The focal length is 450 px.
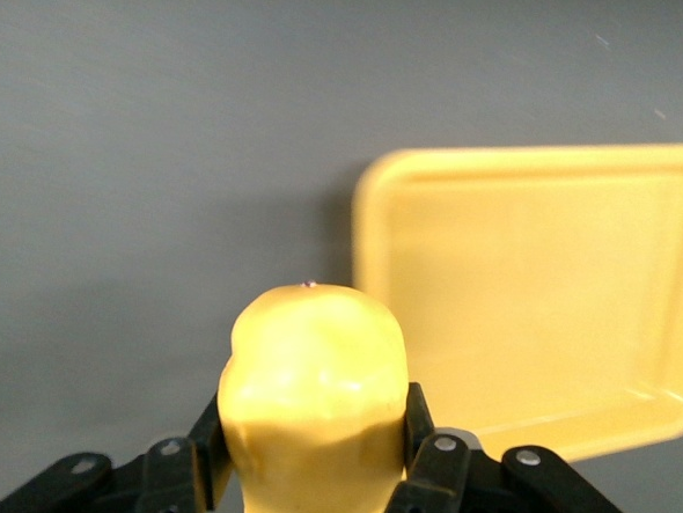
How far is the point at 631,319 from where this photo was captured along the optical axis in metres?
0.390

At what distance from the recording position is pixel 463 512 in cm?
10.0

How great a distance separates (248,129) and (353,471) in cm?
21.5

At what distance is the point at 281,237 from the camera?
11.89 inches

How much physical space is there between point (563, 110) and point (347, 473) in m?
0.307

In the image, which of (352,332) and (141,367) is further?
(141,367)

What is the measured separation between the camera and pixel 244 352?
0.441ft

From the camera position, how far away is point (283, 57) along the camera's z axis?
274 millimetres

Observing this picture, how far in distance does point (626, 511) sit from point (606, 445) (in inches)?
5.79

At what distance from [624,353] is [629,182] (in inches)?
6.15

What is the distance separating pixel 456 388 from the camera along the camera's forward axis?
36.4 centimetres

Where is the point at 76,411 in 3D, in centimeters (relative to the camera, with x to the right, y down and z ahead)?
(-17.6, 10.3, 29.9)

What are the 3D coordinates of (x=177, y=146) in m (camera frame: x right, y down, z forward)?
(-0.099, -0.067, 0.273)

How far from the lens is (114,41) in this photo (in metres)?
0.251

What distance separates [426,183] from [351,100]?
7.6 cm

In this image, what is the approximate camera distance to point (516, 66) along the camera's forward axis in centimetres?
31.0

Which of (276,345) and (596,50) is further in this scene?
(596,50)

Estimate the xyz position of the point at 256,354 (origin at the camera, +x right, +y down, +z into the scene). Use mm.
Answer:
(-25, 29, 131)

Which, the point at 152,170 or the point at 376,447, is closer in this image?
the point at 376,447

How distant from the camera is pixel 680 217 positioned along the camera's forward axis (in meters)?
0.375

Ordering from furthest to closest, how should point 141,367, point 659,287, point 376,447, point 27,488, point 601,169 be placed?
point 659,287 → point 601,169 → point 141,367 → point 376,447 → point 27,488

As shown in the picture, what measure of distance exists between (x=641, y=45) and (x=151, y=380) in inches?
16.91

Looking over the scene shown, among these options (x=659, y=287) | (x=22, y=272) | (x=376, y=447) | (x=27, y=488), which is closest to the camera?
(x=27, y=488)
